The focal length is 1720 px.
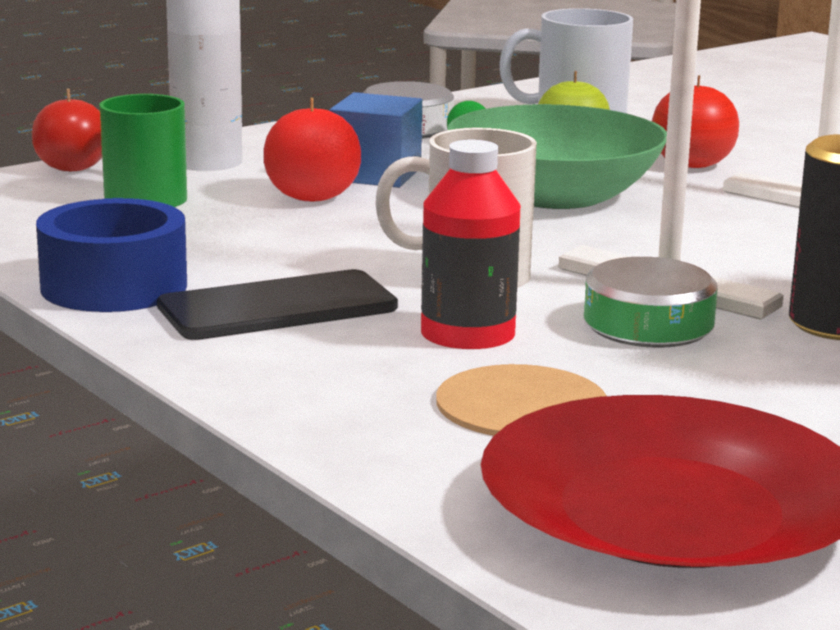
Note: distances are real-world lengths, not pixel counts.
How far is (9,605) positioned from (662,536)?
54.23 inches

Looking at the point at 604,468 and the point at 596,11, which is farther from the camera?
the point at 596,11

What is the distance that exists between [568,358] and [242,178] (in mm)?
453

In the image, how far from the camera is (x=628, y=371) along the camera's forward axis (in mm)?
1054

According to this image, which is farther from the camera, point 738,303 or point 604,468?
point 738,303

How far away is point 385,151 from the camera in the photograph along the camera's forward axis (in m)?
1.40

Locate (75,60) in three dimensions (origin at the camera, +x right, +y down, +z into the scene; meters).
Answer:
(-0.965, -0.714, 4.825)

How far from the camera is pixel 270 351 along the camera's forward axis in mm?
1073

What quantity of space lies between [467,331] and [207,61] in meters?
0.45

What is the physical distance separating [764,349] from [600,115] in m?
0.41

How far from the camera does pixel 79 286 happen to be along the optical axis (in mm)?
1127

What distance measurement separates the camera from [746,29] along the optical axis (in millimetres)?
4513

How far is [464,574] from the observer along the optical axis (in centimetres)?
81.6

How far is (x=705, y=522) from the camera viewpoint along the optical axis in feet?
2.82

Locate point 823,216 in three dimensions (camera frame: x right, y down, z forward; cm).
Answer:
(25.4, -6.2, 108.4)

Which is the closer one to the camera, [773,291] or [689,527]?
[689,527]

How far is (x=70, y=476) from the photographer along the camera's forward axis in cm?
238.6
